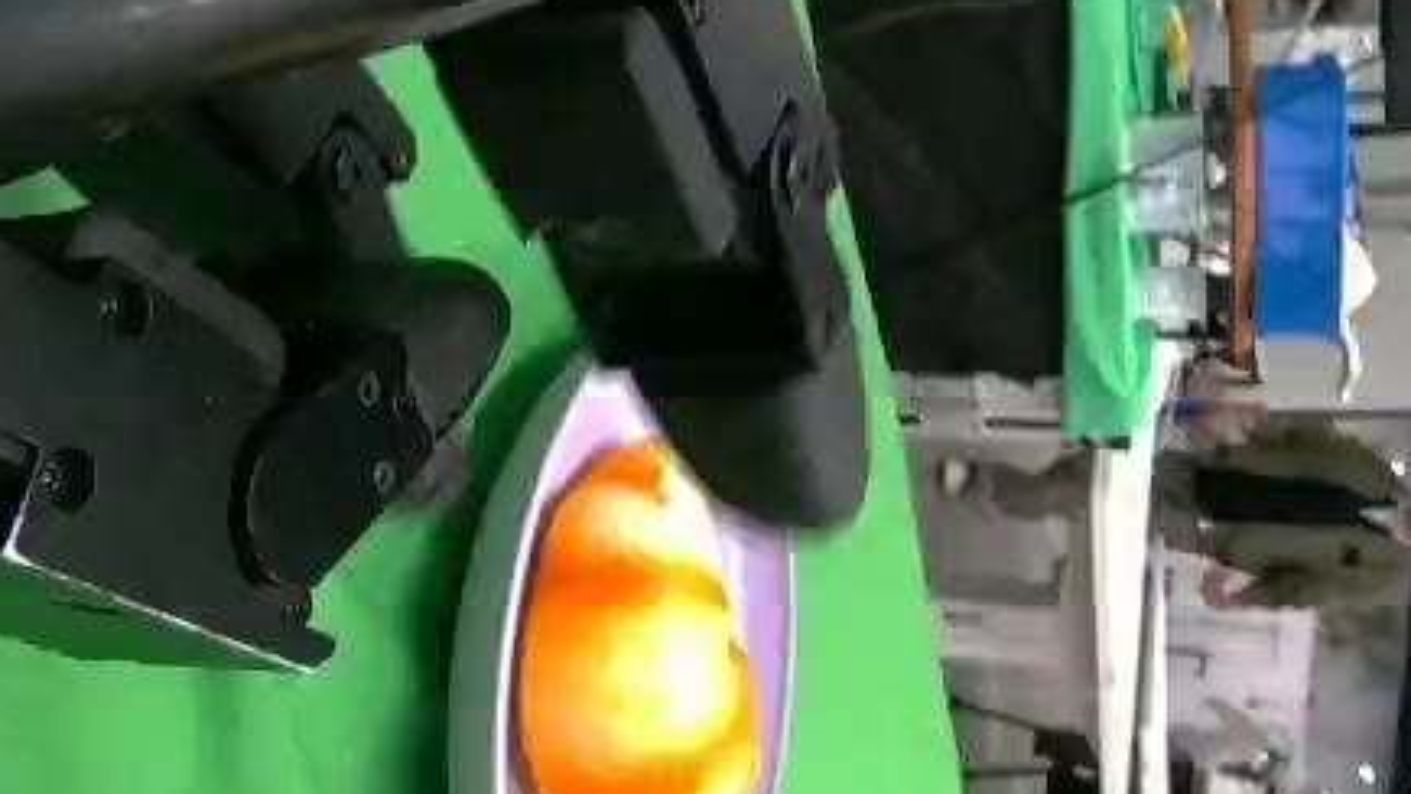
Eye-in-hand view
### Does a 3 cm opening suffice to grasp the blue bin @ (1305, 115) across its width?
No.

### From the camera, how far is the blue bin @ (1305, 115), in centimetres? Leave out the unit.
106.2

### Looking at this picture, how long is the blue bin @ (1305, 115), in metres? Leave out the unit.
0.237

